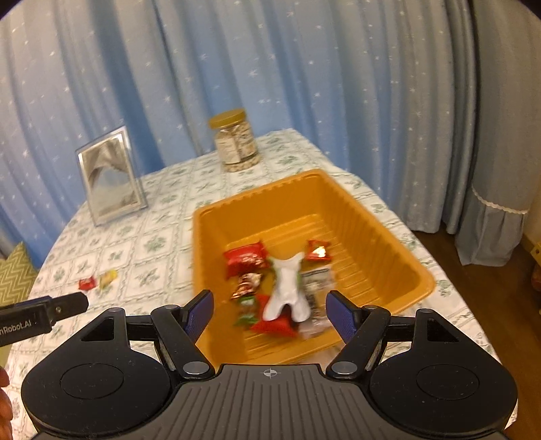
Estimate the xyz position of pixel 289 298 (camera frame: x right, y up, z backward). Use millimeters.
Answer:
(20, -63, -244)

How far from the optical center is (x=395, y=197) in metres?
1.199

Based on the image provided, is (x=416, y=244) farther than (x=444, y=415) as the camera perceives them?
Yes

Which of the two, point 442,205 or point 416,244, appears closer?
point 416,244

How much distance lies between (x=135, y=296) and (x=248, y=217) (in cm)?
22.1

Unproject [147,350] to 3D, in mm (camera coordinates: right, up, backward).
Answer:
(-145, -138, -253)

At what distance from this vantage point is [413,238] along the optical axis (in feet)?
1.027

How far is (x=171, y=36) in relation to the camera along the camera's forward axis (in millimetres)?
563

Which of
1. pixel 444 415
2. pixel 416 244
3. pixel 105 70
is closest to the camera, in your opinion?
pixel 444 415

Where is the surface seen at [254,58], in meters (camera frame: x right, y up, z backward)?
(-0.048, 0.555, -0.663)

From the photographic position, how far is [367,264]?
283 mm

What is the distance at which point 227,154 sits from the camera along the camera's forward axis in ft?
1.919

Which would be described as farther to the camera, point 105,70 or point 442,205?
point 442,205

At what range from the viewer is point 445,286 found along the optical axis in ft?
0.792

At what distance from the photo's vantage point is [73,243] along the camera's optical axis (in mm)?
548

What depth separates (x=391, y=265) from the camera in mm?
236

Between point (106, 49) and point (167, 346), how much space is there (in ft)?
3.220

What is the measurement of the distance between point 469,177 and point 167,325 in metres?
1.403

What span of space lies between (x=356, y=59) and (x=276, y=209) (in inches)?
27.27

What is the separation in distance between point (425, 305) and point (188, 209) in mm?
461

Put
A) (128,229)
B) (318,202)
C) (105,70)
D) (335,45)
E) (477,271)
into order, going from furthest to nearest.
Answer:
(477,271)
(335,45)
(105,70)
(128,229)
(318,202)

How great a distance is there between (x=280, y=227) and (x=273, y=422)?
364 mm

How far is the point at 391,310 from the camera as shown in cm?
18.1
